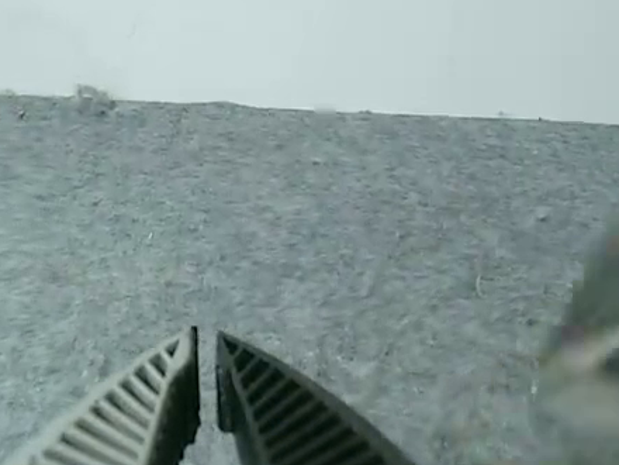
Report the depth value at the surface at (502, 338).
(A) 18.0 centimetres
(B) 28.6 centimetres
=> (B)
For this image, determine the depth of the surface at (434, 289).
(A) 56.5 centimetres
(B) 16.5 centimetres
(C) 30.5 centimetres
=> (C)
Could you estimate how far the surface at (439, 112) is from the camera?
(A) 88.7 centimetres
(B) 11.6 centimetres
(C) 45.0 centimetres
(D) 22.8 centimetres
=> (C)
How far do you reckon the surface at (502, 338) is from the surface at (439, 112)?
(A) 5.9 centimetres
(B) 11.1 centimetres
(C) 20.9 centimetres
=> (C)
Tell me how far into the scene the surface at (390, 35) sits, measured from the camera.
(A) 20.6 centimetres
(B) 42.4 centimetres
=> (B)
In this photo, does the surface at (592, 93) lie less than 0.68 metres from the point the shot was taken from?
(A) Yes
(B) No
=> (A)
